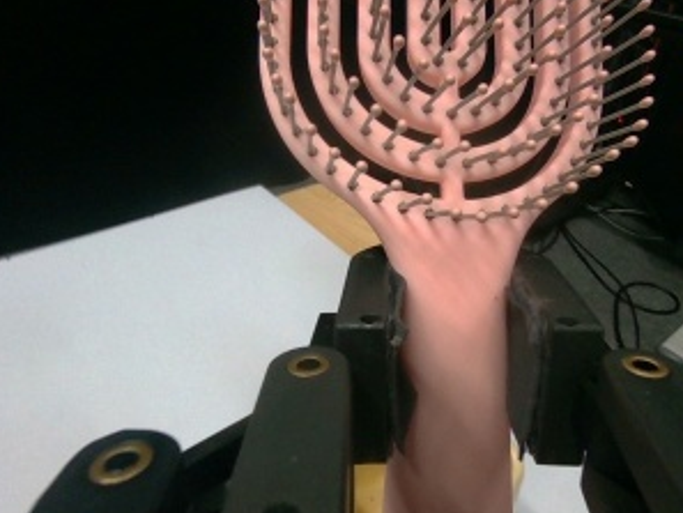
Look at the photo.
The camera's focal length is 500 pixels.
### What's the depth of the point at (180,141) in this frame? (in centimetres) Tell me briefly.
Close to 53.7 centimetres.

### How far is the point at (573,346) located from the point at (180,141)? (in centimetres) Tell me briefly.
Around 52.4 centimetres.

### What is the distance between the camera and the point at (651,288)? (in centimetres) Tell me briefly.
It's roughly 150.6 centimetres from the lens.

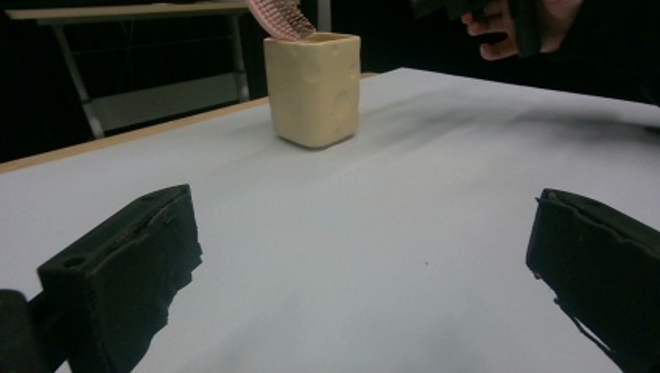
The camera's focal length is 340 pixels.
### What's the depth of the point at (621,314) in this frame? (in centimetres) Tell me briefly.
Close to 6.5 centimetres.

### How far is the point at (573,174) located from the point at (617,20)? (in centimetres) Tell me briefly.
Around 17.1 centimetres.

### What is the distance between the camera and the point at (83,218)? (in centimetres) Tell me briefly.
It's roughly 27.3 centimetres from the lens.

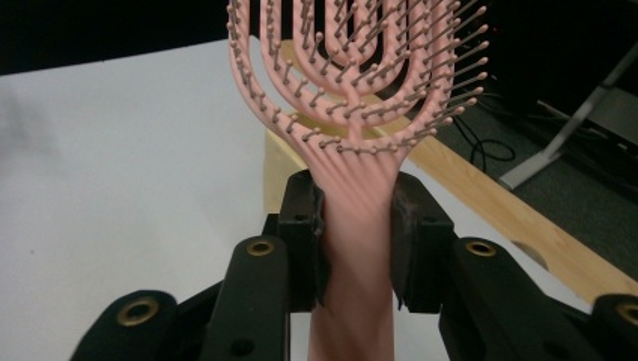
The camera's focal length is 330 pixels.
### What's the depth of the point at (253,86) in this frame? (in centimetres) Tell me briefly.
Close to 8.3 centimetres.

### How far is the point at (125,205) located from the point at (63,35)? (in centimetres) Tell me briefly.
Around 31.8 centimetres.

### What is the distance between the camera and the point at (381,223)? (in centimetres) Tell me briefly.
It's roughly 8.7 centimetres from the lens.

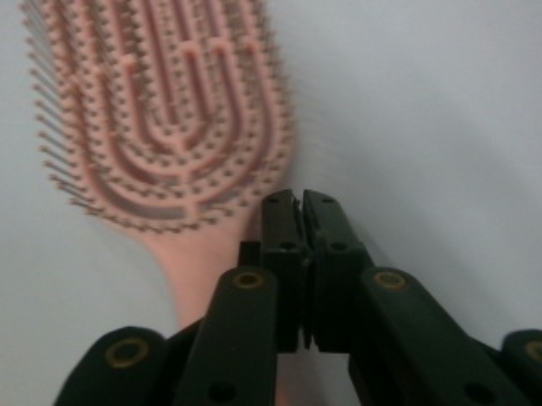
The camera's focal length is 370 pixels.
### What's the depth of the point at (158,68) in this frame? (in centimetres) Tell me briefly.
Close to 12.3 centimetres.

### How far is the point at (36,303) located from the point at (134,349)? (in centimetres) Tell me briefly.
Around 8.3 centimetres.

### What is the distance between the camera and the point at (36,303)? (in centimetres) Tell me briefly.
It's roughly 11.6 centimetres from the lens.

